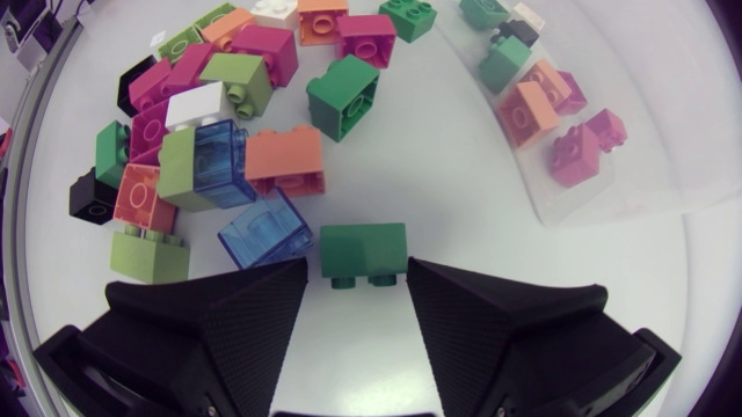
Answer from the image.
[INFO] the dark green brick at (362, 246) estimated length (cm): 3.7
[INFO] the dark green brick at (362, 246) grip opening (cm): 2.2
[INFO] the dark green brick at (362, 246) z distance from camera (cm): 10.9
